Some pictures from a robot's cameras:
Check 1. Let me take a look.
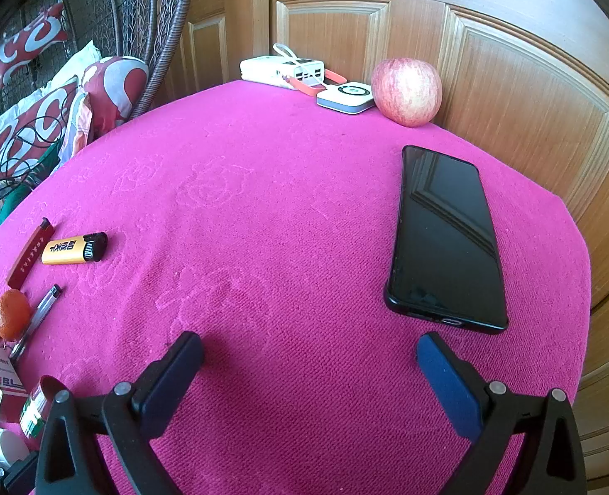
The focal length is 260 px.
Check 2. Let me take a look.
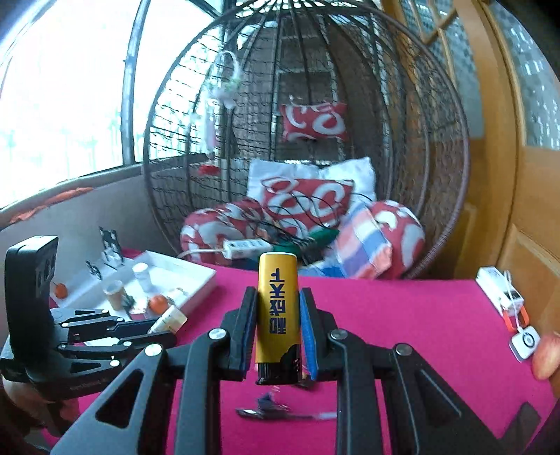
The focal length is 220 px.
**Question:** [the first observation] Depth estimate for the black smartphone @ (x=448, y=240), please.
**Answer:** 14 centimetres

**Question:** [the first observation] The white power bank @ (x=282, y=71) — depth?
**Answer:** 32 centimetres

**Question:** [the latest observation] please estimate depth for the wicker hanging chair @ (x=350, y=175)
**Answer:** 87 centimetres

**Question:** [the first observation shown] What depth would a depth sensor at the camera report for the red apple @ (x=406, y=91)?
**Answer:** 21 centimetres

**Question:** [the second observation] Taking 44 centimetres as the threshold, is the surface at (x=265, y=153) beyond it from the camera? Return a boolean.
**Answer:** true

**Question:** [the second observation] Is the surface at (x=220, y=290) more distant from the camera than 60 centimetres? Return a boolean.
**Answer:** false

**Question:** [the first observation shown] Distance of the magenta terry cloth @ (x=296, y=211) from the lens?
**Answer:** 17 centimetres

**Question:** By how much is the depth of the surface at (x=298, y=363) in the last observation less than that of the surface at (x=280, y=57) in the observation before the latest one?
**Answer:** 27 centimetres

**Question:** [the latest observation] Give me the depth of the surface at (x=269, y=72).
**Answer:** 77 centimetres

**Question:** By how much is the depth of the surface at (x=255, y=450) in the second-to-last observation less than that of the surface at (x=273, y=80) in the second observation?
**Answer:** 72 centimetres

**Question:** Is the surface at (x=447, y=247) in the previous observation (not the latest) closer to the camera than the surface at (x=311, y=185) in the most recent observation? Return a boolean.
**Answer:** true

